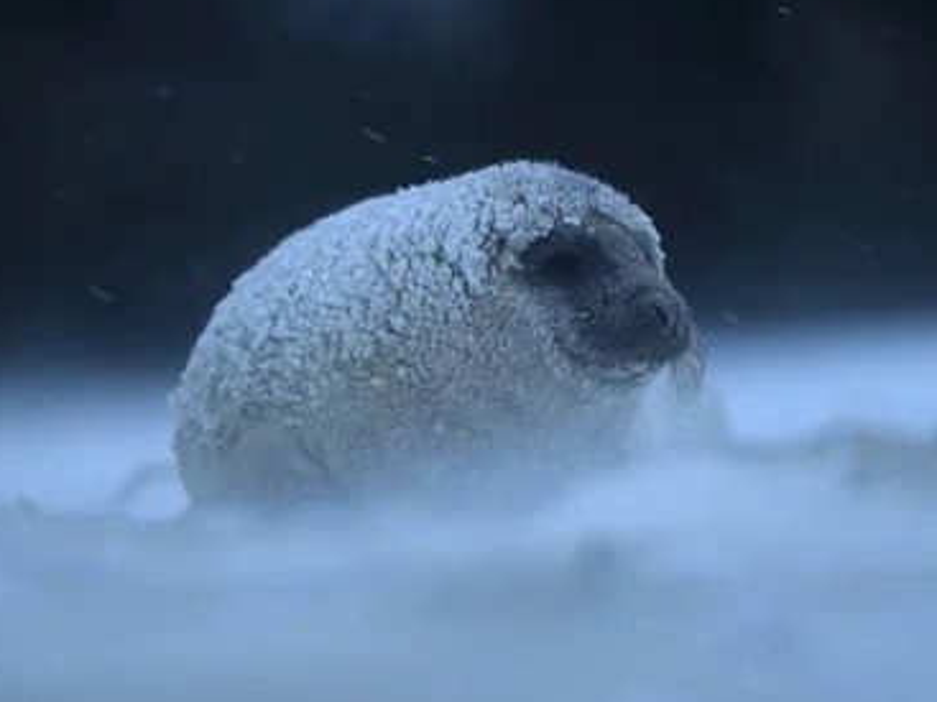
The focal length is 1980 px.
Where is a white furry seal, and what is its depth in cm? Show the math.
Position in the image: (437, 345)
Endpoints: (177, 417), (667, 284)
Apparent size = √((667 − 177)² + (417 − 284)²) = 508 px
Physical size ≈ 58.0 cm
Depth = focal length × physical size ÷ apparent size = 1980 × 58.0 ÷ 508 = 226.1 cm
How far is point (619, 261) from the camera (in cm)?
229.1
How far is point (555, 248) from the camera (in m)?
2.287
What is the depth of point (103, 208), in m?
2.765
